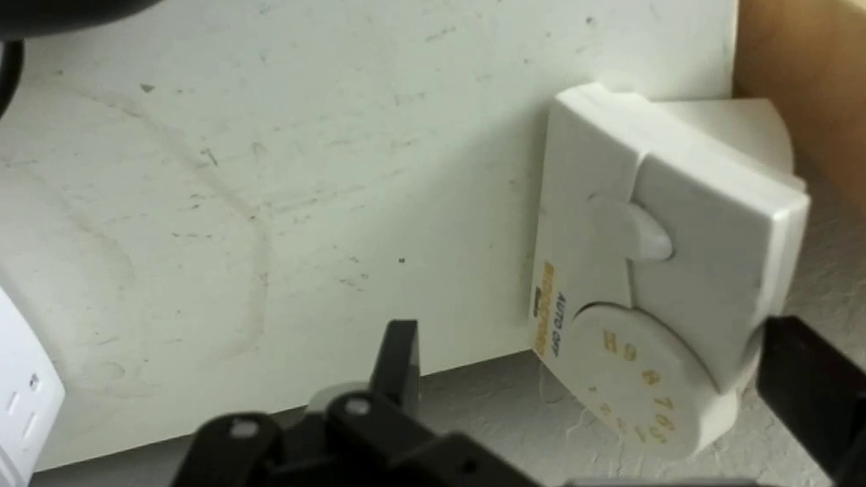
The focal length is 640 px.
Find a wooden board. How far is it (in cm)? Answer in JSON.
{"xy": [246, 187], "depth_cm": 19.0}
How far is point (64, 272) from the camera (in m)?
0.202
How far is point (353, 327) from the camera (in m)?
0.238
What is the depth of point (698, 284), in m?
0.159
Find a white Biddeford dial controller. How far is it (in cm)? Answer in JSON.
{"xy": [674, 209], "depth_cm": 15.6}
